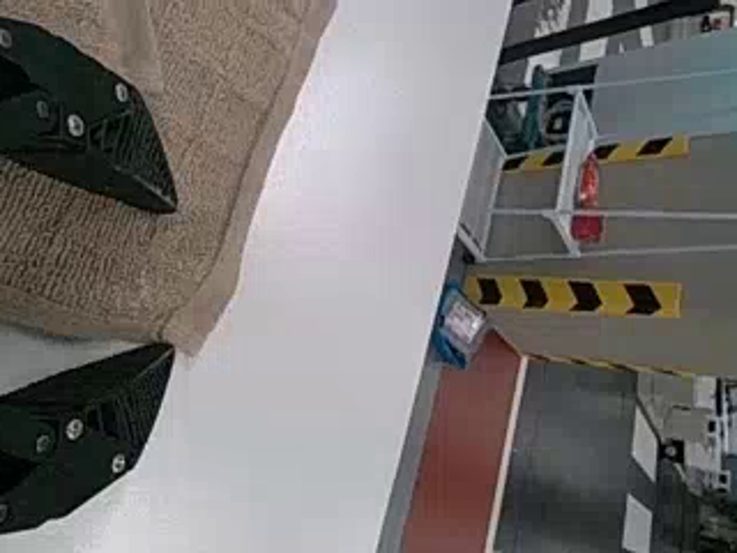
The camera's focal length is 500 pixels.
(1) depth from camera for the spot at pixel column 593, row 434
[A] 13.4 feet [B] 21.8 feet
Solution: [A]
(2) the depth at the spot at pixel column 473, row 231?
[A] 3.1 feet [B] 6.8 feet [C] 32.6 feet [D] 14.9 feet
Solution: [B]
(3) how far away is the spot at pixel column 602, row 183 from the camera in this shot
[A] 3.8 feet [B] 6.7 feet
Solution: [B]
